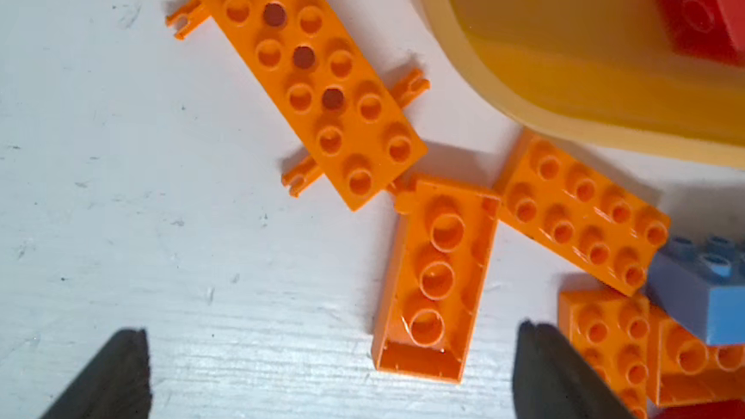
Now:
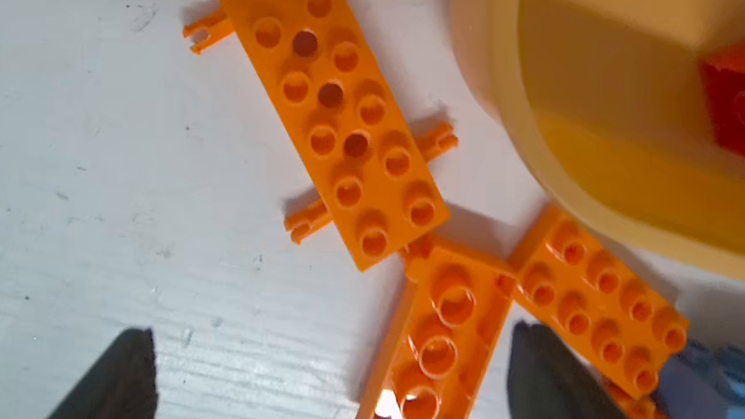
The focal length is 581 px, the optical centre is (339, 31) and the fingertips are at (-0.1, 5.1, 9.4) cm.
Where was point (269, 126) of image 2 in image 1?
[253, 93]
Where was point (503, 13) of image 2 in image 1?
out of view
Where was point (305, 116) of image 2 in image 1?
[282, 78]
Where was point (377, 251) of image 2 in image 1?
[363, 189]
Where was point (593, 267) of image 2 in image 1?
[570, 179]
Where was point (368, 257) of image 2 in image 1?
[357, 196]
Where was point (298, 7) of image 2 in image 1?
out of view
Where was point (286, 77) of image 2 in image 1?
[260, 45]
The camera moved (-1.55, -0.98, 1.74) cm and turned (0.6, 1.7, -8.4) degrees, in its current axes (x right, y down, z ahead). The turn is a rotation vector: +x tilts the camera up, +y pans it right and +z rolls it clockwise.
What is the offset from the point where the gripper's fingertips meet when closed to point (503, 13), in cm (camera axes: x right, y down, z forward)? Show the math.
In image 1: out of view, so can't triangulate
Depth by eye ≈ 12.2 cm
Right of the camera = (x − centre x) × depth / focal length = (503 − 339) × 12.2 / 581 = 3.4 cm
Down from the camera = (y − centre y) × depth / focal length = (13 − 31) × 12.2 / 581 = -0.4 cm
From the fingertips = (right, down, depth) − fingertips = (3.4, -0.4, 12.2) − (-0.1, 5.1, 9.4) = (3.5, -5.5, 2.8) cm
Between the fingers? no
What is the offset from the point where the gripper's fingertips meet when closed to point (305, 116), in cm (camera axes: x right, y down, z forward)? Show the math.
In image 1: (282, 78)
Lens distortion: small
Without the rotation = (282, 78) rotated by (-0.6, -1.7, 8.4) degrees = (258, 74)
Disparity in x = 258 − 305 = -47 px
Pixels from centre = 258 − 339 = -81 px
Depth = (focal length × move right − pixels from centre × move ahead) / disparity = (581 × (-1.55) − (-81) × 1.74) / (-47) = (-900.55 − (-140.94)) / (-47) = -759.61 / (-47) = 16.2 cm
Right of the camera ≈ -0.9 cm
Down from the camera ≈ 2.2 cm
From the fingertips = (right, down, depth) − fingertips = (-0.9, 2.2, 16.2) − (-0.1, 5.1, 9.4) = (-0.8, -2.9, 6.8) cm
Between the fingers? no
